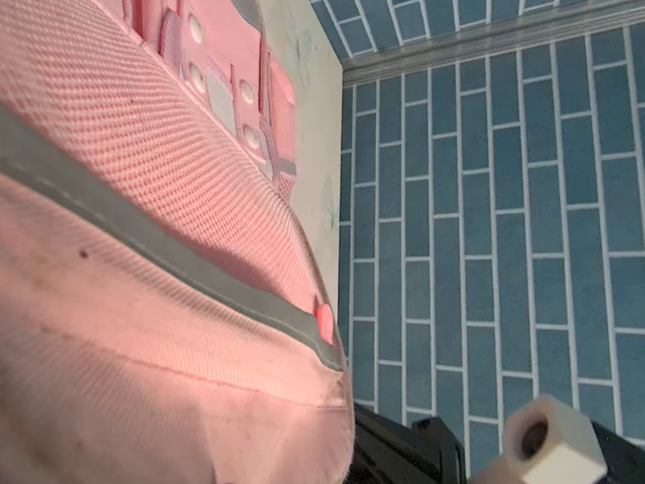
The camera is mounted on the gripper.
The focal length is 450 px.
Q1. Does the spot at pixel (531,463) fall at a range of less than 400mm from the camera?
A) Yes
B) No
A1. A

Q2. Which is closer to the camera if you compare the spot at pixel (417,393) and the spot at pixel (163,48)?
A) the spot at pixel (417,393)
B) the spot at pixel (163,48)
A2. B

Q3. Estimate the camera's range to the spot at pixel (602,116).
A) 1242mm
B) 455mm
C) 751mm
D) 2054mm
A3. C

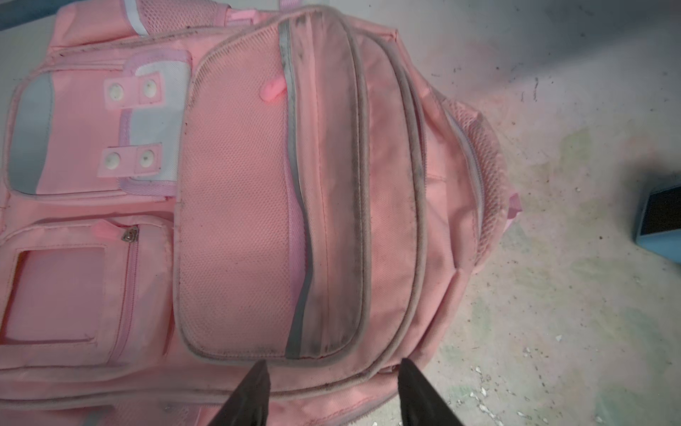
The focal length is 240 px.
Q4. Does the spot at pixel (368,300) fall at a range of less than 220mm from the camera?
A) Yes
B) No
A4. A

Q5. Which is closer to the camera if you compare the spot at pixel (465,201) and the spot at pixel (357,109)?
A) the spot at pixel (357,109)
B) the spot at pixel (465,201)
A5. A

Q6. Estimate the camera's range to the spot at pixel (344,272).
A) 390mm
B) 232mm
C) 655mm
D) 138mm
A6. D

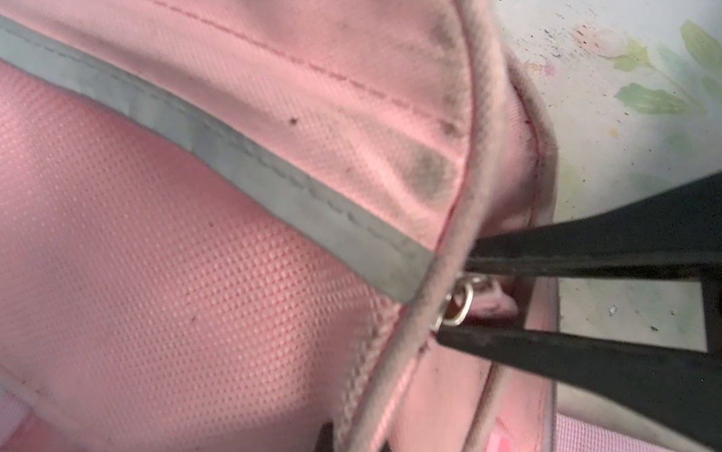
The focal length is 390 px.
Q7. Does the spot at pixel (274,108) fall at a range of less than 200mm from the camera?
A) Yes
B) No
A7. A

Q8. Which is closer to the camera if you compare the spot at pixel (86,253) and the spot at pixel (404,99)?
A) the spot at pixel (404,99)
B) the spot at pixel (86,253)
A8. A

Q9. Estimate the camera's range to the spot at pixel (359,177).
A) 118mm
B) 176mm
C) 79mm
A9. C

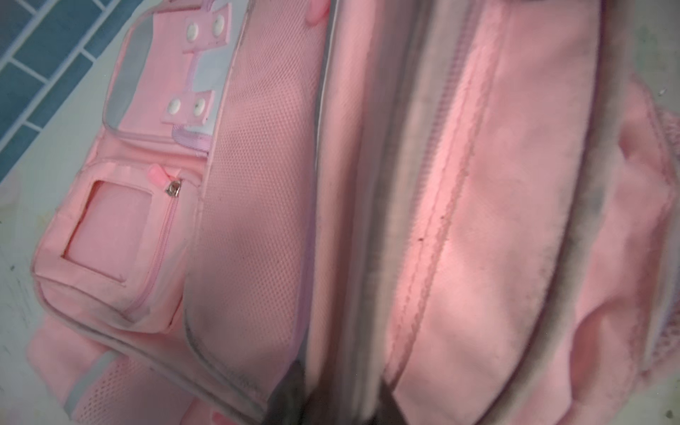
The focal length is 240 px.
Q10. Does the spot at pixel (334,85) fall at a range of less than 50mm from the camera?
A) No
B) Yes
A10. A

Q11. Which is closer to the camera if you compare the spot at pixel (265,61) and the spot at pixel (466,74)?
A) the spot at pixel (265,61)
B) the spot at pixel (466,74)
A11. B

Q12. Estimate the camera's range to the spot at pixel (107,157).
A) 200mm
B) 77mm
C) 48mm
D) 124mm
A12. A

